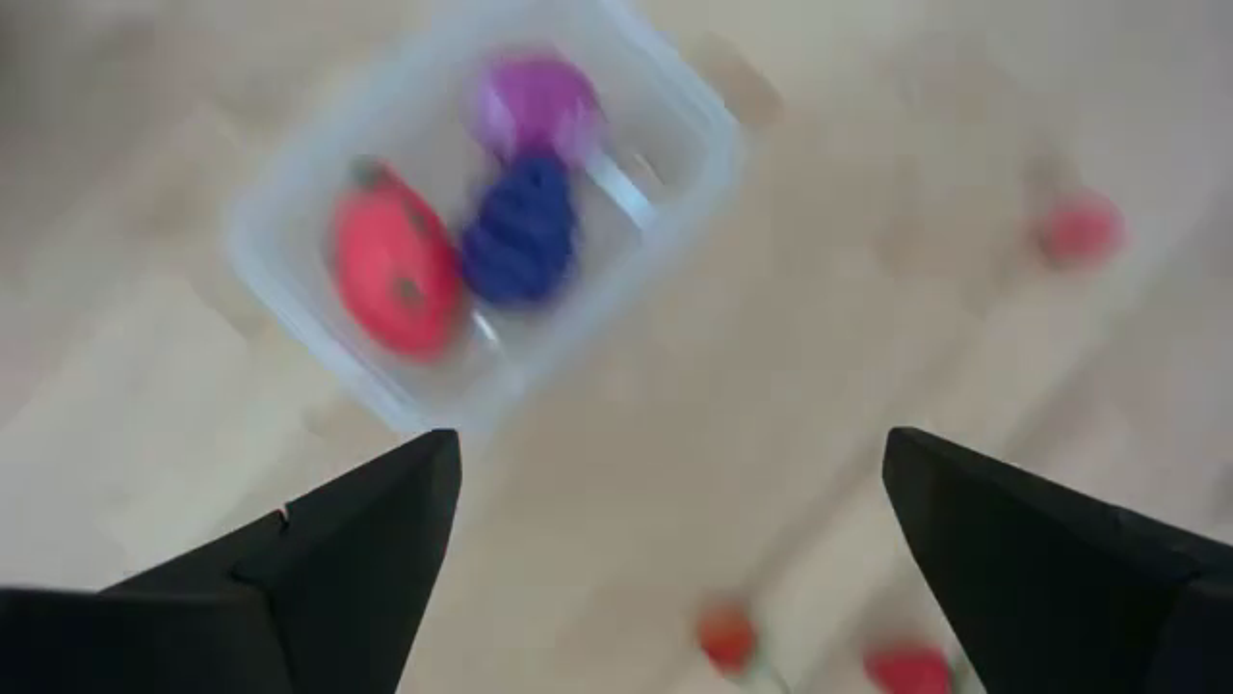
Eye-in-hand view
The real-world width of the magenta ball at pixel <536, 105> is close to 1.8 inches.
